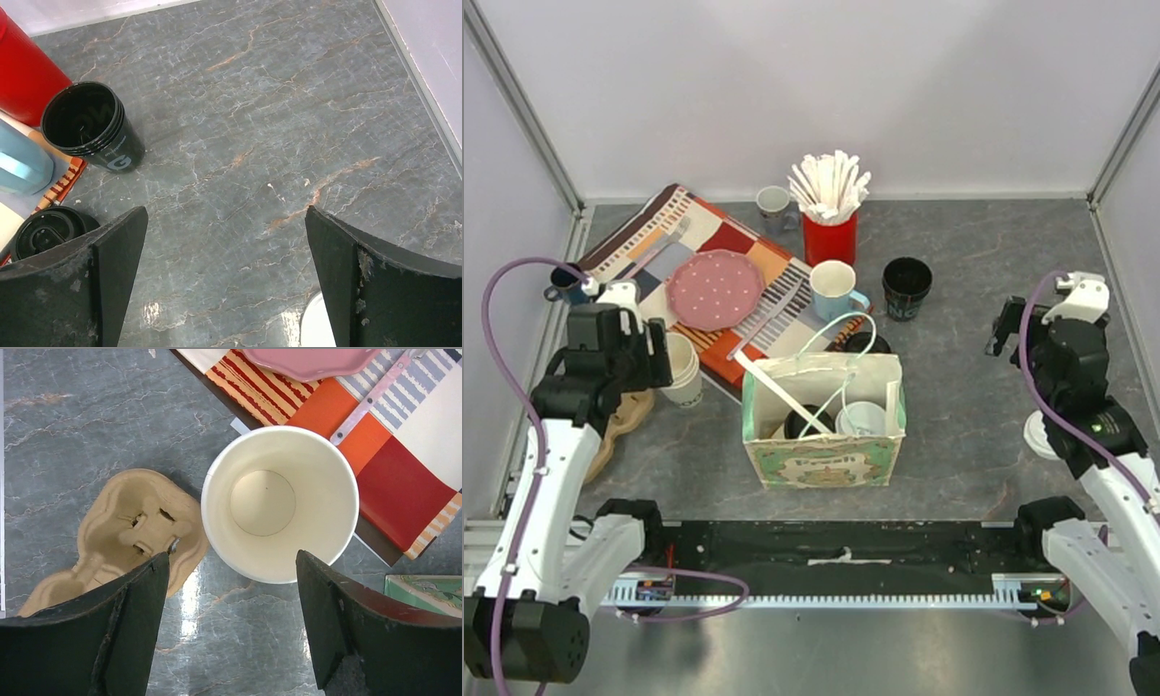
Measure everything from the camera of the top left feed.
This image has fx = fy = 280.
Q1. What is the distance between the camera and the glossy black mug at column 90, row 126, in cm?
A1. 36.7

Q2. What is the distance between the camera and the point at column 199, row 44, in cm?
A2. 47.8

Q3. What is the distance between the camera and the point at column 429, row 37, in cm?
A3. 41.4

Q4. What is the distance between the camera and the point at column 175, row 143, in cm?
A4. 41.1

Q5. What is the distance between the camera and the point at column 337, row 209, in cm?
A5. 35.0

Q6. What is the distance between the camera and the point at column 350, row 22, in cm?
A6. 45.9

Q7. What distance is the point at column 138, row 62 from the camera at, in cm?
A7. 47.7

